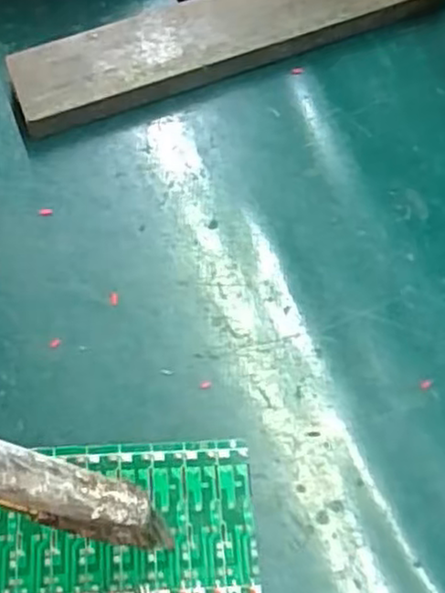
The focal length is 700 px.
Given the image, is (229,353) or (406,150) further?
(406,150)

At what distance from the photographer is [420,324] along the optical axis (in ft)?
0.90

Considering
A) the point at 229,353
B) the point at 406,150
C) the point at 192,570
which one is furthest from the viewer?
the point at 406,150

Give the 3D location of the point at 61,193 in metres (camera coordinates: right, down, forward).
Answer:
(-0.066, -0.043, 0.279)

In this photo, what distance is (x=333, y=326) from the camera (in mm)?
271

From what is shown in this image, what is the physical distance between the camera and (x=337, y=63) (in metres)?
0.31

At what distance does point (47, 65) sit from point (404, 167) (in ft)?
0.51

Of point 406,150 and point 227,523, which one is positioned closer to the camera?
point 227,523

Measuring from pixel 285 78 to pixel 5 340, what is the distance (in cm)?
16.4

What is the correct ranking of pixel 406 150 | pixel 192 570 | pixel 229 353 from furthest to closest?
1. pixel 406 150
2. pixel 229 353
3. pixel 192 570

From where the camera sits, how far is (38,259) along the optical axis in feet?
0.89

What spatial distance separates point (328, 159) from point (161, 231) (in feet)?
0.26

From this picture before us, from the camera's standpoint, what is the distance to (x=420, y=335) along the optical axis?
0.27 meters

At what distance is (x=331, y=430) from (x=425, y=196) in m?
0.10

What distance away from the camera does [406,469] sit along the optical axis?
10.12 inches

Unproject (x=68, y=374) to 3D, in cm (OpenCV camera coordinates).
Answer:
(-5.7, 2.8, 25.7)

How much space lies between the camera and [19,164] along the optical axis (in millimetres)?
281

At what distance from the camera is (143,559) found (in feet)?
0.75

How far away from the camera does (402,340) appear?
0.27 metres

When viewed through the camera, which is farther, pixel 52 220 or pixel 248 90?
pixel 248 90

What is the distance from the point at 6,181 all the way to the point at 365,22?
17.2cm

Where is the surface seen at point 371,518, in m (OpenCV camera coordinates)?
(0.050, 0.074, 0.252)

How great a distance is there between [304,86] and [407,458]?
0.516 ft
